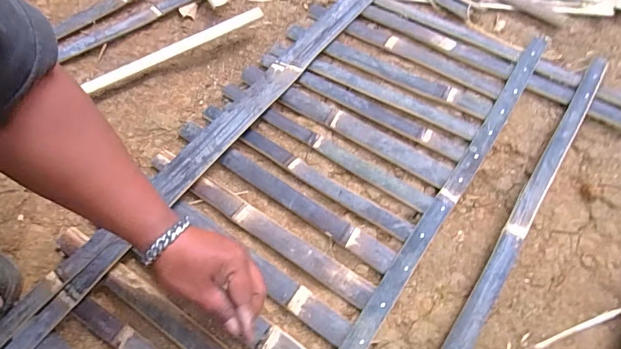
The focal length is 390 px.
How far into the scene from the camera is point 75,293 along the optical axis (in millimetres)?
477

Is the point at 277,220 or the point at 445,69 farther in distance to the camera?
the point at 445,69

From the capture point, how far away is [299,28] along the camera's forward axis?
0.729m

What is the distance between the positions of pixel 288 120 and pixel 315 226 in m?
0.186

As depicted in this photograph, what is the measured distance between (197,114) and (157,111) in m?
0.068

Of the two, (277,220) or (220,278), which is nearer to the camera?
(220,278)

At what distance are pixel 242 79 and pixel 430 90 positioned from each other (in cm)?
31.5

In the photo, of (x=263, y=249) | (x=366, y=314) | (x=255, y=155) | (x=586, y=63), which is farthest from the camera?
(x=586, y=63)

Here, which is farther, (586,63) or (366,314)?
(586,63)

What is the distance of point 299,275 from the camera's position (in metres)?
0.503

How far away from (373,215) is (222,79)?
361mm

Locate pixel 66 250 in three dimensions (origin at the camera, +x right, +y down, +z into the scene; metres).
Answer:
(-0.321, 0.100, 0.516)

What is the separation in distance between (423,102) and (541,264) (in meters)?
0.287

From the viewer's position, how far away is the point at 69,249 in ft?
1.701

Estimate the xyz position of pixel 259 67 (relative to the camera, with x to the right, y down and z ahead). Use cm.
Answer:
(-9.0, -18.8, 68.7)

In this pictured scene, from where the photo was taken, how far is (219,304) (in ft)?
1.290

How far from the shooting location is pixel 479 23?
2.344 feet

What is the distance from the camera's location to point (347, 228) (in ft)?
1.720

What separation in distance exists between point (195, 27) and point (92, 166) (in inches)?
19.28

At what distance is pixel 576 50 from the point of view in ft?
2.253

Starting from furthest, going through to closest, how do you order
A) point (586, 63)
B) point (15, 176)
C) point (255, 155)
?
point (586, 63), point (255, 155), point (15, 176)

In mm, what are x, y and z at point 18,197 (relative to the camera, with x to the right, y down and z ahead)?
(-425, 34, 570)

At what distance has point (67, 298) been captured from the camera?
47.5 cm
